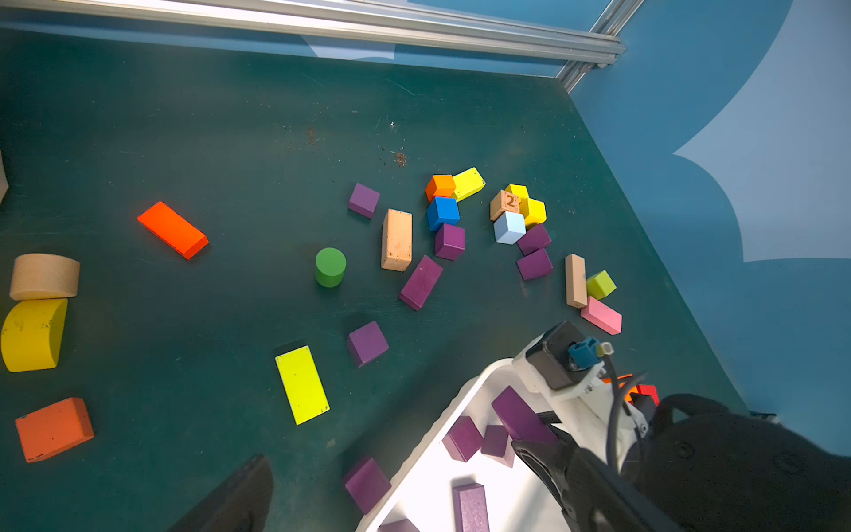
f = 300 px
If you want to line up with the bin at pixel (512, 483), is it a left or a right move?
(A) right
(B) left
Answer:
(A)
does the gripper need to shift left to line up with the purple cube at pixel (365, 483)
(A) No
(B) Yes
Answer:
(B)
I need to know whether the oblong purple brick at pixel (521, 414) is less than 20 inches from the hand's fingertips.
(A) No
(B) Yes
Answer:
(B)
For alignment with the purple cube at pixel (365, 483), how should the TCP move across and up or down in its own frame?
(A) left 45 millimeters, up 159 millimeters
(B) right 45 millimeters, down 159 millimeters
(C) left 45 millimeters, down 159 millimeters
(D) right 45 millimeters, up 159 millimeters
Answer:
(C)
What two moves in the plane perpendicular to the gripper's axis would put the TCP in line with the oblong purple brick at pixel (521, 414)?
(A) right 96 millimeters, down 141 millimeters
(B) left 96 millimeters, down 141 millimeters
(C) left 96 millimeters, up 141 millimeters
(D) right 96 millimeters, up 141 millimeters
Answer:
(A)
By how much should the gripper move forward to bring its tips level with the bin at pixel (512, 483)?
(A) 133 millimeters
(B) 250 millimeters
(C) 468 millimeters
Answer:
(A)
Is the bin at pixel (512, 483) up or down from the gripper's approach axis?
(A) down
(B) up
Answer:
(A)
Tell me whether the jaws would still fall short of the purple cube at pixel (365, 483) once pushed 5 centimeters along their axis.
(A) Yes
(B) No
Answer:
(A)
